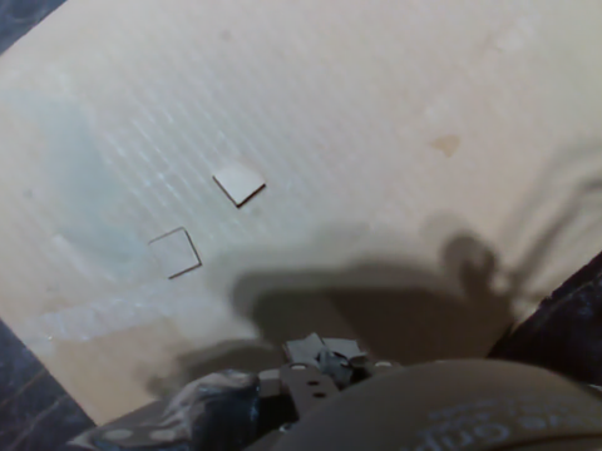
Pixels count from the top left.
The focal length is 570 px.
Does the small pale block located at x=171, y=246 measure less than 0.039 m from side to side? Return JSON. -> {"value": true}
